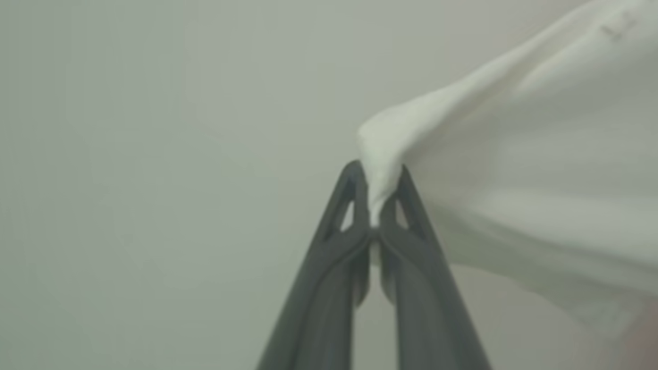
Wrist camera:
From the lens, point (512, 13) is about 276 millimetres away.
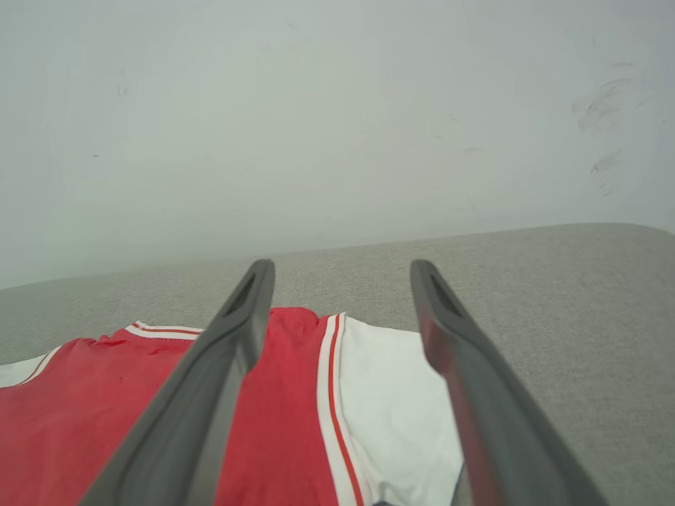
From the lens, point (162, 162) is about 595 millimetres away.
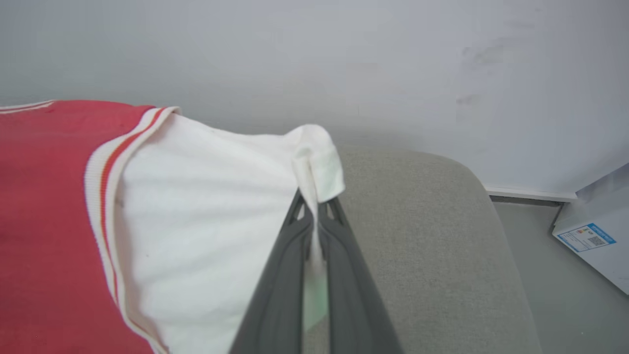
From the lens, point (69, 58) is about 424 millimetres away.
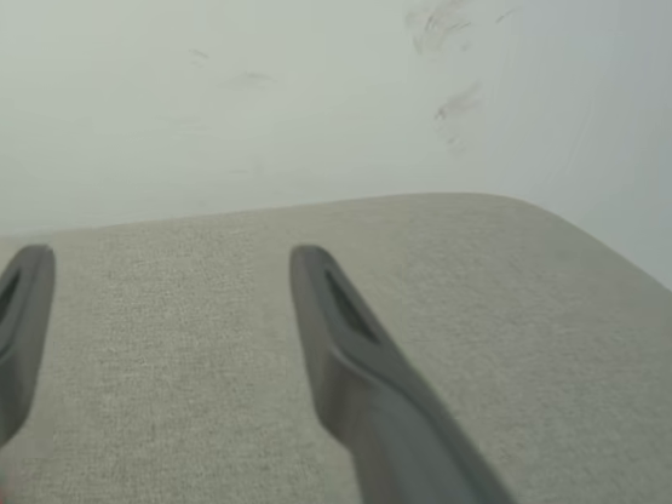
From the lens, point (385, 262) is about 408 millimetres away.
